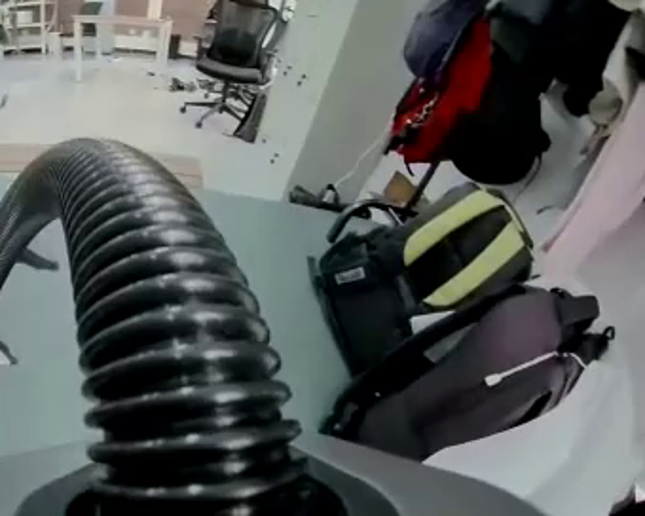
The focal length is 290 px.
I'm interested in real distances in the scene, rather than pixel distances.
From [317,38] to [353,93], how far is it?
0.360m

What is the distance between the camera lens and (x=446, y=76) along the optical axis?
77.2 cm

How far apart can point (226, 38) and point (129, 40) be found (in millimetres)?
3595

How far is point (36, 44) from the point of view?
2780 millimetres

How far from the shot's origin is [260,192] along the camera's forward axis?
168.7 centimetres

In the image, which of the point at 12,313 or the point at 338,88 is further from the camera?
the point at 338,88

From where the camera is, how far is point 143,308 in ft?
0.187

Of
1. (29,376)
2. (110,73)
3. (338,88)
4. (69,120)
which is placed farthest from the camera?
(110,73)

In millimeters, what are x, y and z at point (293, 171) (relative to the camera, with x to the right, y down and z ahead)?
(-135, -443, 1480)

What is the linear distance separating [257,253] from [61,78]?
386.4 centimetres

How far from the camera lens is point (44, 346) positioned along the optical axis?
338 millimetres

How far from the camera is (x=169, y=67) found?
11.932ft

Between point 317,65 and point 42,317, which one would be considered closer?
point 42,317

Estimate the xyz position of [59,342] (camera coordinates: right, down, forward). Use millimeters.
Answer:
(-464, 152, 360)

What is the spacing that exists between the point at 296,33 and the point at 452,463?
6.492 feet

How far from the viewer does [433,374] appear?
0.400 metres

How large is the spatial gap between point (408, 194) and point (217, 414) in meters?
1.423

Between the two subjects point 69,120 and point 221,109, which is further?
point 221,109

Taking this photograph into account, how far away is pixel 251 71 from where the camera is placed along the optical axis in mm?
2203

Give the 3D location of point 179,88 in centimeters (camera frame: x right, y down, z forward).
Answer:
(-153.4, -209.1, 290.8)

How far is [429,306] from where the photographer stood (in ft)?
1.746

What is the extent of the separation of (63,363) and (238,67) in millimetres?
2635

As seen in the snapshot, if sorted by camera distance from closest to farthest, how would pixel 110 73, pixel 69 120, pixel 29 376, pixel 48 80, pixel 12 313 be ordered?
pixel 29 376 → pixel 12 313 → pixel 69 120 → pixel 48 80 → pixel 110 73
